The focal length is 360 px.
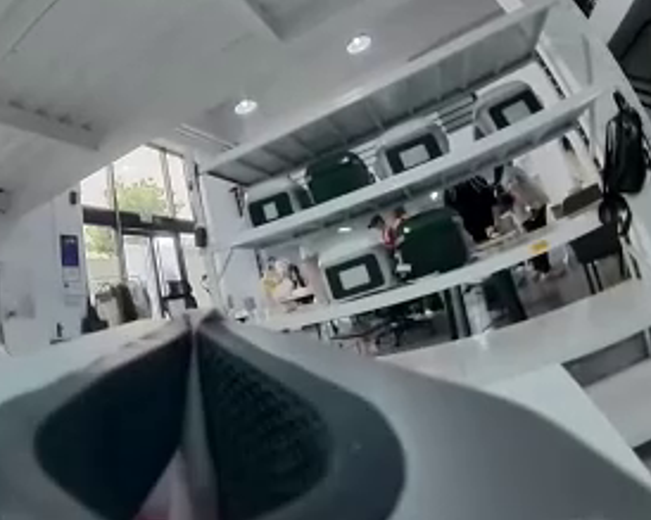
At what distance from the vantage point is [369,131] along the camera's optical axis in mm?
2091

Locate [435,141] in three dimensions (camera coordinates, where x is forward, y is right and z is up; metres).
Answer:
(1.622, 0.518, 0.504)

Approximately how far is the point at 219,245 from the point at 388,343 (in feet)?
9.143

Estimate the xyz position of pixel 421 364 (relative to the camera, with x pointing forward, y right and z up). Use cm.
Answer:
(183.2, 46.0, -49.6)

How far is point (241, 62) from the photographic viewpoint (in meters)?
2.308

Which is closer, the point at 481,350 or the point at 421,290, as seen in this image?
the point at 421,290

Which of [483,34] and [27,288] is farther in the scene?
[27,288]

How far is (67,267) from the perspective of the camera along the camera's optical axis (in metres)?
4.244

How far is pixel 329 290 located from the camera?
169.7 centimetres

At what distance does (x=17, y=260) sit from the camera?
11.489 feet

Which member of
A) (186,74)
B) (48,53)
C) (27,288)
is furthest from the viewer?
(27,288)

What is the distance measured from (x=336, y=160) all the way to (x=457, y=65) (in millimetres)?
742

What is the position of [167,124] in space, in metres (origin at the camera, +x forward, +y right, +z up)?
(2.623, -1.279, 1.095)

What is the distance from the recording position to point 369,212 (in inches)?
83.85

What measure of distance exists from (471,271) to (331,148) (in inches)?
44.59

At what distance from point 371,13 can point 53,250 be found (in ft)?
15.716

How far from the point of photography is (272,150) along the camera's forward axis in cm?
186.9

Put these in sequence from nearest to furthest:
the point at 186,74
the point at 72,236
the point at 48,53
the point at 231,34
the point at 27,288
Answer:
the point at 48,53, the point at 231,34, the point at 186,74, the point at 27,288, the point at 72,236

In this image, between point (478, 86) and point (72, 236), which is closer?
point (478, 86)

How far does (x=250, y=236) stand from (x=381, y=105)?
92.2 centimetres

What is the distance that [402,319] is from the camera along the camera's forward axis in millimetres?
4210

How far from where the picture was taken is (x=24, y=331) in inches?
129.93

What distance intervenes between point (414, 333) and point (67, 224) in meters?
4.732
